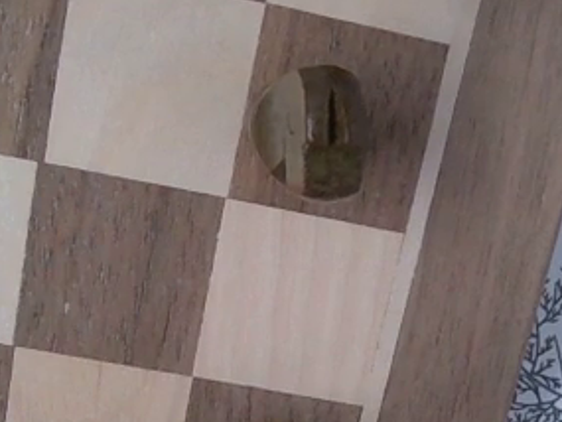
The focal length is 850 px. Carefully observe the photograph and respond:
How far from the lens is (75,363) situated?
140 mm

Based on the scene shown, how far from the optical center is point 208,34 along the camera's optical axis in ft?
0.44

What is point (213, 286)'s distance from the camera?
140 millimetres

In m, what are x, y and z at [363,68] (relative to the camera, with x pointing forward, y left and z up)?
(0.137, -0.013, 0.022)

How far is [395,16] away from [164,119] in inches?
1.56

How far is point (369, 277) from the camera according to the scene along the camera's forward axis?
5.55 inches

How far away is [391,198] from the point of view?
0.459 ft

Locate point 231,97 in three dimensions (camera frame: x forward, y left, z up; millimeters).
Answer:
(136, 8, 17)

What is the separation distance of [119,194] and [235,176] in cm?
1.9

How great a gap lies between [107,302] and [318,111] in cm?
5.7

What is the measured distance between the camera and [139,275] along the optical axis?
0.454 ft

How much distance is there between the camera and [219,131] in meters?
0.14

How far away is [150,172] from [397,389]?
0.06 metres

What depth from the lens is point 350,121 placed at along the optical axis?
4.00 inches

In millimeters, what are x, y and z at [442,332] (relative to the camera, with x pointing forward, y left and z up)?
(143, -28, -21)

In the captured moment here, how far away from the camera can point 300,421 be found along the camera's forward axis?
0.469 ft
